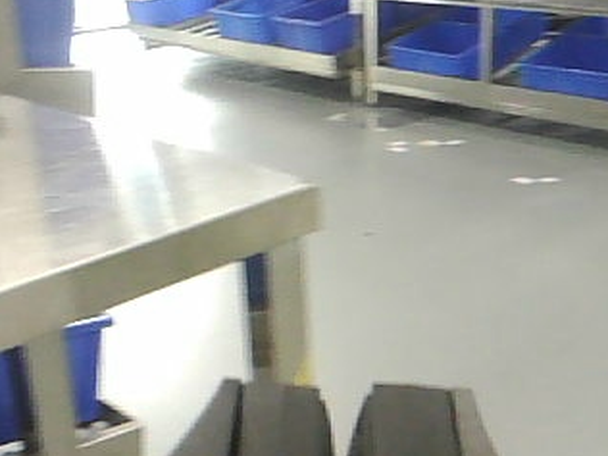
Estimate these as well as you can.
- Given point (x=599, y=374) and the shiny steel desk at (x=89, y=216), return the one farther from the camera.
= point (x=599, y=374)
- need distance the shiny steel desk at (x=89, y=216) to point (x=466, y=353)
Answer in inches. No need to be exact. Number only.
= 54
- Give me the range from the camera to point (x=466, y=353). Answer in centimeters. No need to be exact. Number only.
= 196
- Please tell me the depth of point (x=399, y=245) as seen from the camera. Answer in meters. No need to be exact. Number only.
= 2.52
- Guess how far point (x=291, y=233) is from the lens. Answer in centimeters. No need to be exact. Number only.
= 77
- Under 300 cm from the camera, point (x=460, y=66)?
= no
